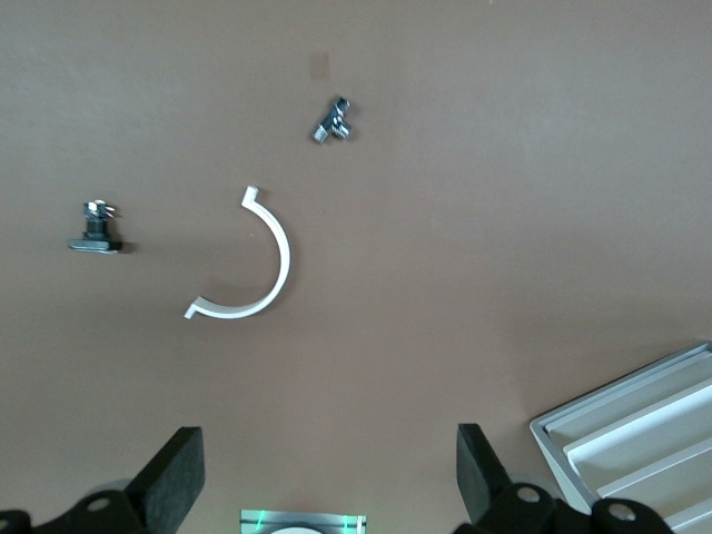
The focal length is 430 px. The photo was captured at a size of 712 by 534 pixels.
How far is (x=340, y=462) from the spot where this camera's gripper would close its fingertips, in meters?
0.526

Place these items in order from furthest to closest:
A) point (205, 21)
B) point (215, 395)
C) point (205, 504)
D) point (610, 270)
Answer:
point (205, 504) → point (215, 395) → point (610, 270) → point (205, 21)

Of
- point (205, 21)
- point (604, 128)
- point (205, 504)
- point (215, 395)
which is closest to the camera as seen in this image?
point (205, 21)

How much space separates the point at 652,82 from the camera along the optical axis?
0.521 m

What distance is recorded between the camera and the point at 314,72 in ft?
1.691

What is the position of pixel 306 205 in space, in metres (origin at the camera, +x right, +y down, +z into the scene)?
(-0.068, -0.085, 0.552)

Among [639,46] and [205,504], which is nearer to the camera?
[639,46]

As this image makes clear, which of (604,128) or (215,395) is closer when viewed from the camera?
(604,128)

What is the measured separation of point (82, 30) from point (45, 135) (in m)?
0.134

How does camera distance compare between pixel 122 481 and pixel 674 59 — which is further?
pixel 122 481

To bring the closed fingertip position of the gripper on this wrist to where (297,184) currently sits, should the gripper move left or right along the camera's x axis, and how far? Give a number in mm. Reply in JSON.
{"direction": "left", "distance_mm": 68}

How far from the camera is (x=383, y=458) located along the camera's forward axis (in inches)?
25.23

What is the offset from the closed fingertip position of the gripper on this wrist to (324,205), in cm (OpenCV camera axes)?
(-3.5, -14.7, 38.8)

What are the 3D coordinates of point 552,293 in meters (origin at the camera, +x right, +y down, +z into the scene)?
(0.262, 0.029, 0.583)

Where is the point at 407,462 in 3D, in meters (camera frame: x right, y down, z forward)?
(0.072, 0.285, 0.642)

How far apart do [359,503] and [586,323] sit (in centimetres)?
42.9

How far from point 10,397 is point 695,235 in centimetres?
97.2

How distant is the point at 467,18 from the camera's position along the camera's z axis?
50.3cm

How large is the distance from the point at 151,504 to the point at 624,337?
2.120 feet

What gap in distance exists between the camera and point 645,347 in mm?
602

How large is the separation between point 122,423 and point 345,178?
47.7 centimetres

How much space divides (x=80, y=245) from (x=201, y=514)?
1.444ft

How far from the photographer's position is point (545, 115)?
52.9 cm

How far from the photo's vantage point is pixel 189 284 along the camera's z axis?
1.887 feet

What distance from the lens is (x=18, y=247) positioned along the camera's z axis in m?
0.561

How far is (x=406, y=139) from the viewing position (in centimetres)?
53.4

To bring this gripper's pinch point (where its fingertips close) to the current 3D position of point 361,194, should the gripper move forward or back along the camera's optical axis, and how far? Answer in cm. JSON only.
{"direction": "forward", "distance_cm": 38.6}
